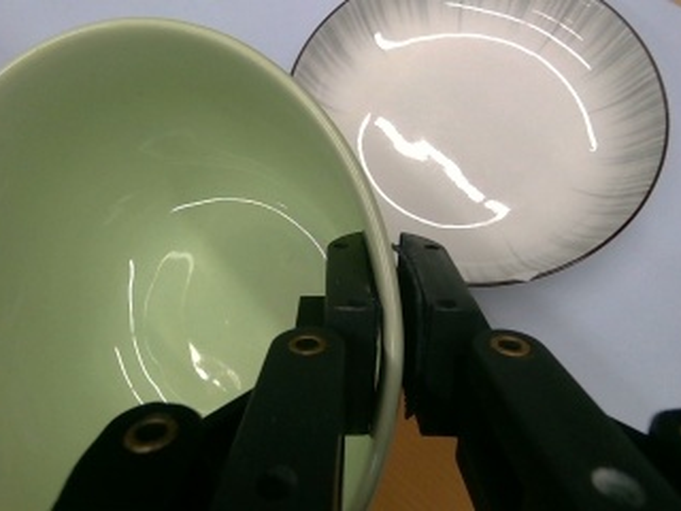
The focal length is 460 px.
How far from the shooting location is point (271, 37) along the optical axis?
11.24 inches

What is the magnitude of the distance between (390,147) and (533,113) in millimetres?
78

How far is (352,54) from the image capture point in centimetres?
25.8

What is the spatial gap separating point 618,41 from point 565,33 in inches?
1.08

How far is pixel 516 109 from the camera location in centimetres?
24.8

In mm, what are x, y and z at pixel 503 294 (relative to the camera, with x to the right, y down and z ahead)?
(79, 19, 224)

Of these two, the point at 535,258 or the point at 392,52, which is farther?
the point at 392,52

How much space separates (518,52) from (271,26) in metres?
0.149

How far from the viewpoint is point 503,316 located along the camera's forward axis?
0.221 metres

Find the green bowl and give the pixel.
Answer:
[126, 277]

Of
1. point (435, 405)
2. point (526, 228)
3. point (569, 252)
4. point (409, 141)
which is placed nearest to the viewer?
point (435, 405)

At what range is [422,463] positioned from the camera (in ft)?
0.676

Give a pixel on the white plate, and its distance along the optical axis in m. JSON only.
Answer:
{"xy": [530, 137], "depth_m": 0.242}

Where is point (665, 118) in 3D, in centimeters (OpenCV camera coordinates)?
(15.0, -6.3, 21.1)

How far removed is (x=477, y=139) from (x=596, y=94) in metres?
0.065

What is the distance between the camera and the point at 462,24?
0.859 feet

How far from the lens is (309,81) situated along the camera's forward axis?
24.9 centimetres

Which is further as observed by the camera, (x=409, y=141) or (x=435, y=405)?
(x=409, y=141)

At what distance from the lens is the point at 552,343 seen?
0.216 meters
